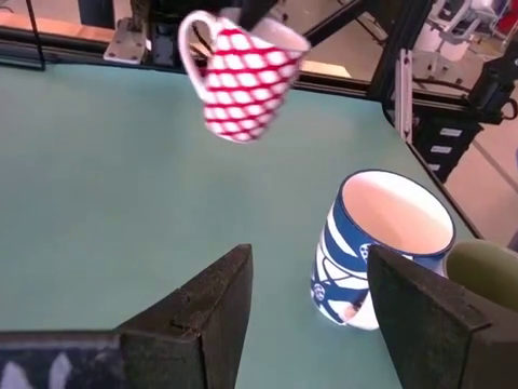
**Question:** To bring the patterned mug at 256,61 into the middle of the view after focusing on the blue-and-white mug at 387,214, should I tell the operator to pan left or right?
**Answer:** Left

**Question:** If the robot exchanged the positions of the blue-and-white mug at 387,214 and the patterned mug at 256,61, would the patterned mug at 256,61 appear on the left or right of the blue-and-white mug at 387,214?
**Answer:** Right

